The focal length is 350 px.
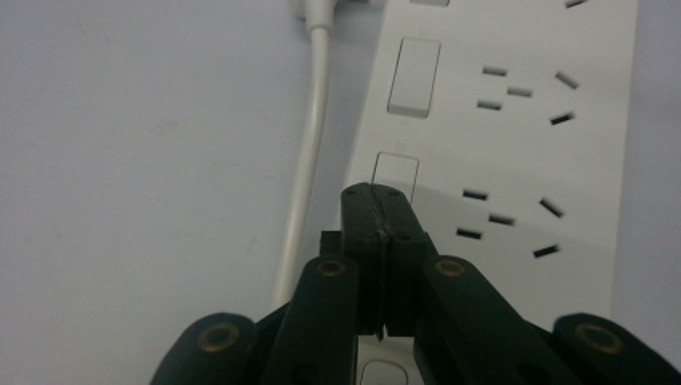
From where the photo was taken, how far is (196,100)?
6.27 inches

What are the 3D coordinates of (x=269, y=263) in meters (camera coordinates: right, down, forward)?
(-0.029, 0.029, 0.141)

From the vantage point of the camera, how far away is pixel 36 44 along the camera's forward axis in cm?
17.7

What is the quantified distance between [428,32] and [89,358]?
185mm

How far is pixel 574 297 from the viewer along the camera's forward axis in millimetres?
103

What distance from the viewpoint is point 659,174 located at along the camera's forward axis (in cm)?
13.0

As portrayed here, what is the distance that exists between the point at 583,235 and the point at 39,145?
228 mm

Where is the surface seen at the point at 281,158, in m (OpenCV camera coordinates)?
(-0.025, -0.014, 0.149)

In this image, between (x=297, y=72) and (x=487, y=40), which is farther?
(x=297, y=72)

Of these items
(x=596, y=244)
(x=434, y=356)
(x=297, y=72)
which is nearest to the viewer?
(x=434, y=356)

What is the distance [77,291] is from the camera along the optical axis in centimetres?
14.8

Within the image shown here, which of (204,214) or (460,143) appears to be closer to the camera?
(460,143)

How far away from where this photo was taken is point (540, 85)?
11.7 centimetres

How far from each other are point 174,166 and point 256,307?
2.83 inches

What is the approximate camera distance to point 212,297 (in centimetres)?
14.1

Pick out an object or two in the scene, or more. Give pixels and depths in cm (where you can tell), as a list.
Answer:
- rocker switch (395,170): 11.7 cm
- cable (310,151)
- power strip (514,145): 11.4 cm

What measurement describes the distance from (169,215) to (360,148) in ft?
0.293

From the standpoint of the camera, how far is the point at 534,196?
11.0cm
